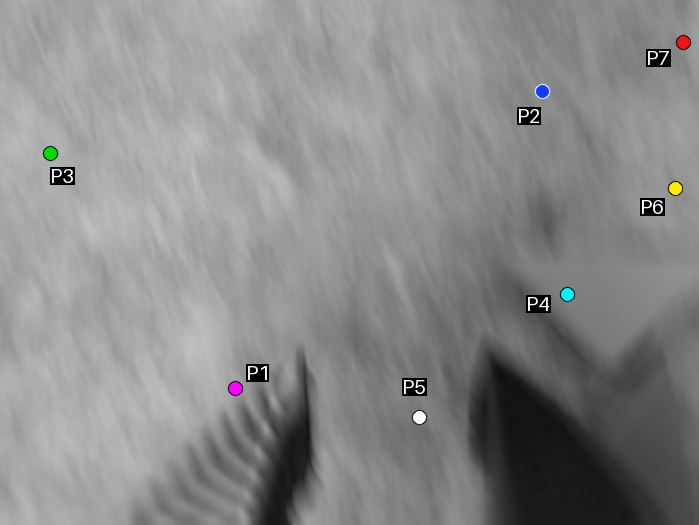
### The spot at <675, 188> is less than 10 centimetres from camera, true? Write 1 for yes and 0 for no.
0

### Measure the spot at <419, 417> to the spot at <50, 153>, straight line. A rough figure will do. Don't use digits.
ten centimetres

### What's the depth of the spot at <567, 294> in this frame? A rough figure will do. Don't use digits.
fifteen centimetres

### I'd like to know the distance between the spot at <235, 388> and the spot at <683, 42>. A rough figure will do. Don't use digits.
thirteen centimetres

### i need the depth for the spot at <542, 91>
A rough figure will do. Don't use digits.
sixteen centimetres

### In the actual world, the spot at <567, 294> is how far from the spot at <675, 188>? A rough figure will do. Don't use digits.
four centimetres

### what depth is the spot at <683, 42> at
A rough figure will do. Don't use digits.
sixteen centimetres

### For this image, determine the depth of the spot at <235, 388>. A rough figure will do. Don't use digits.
fifteen centimetres

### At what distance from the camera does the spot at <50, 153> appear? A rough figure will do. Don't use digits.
seventeen centimetres

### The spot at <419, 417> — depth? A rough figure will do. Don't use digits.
fifteen centimetres

